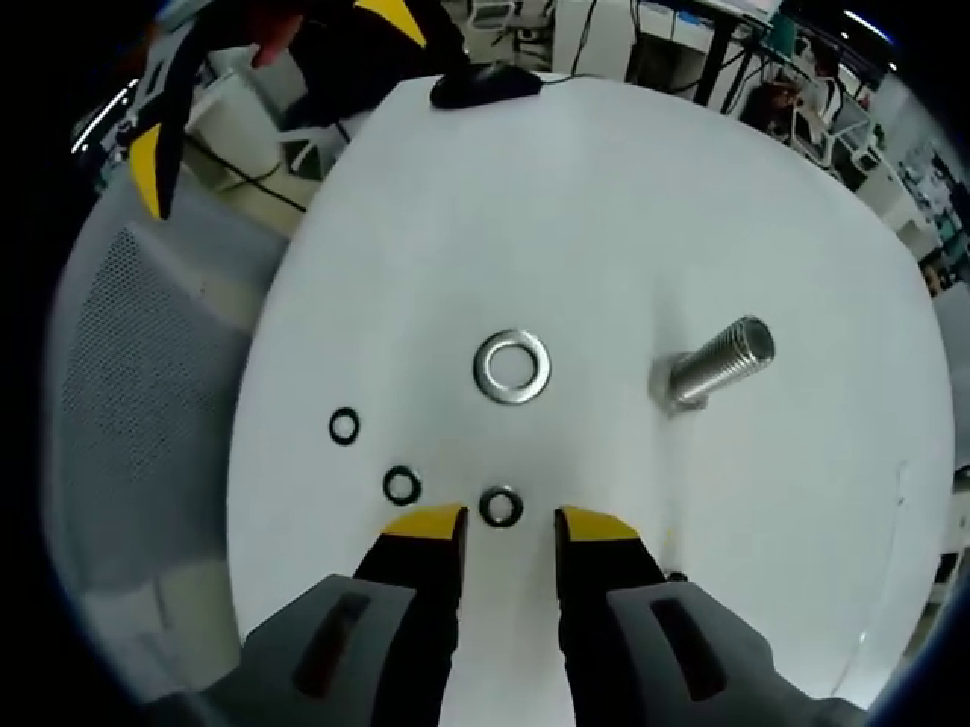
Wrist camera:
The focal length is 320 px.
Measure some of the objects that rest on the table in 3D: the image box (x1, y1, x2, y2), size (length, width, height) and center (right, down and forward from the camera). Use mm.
silver metal bolt: [668, 317, 776, 409]; [22, 19, 65]; [87, 4, 106] mm

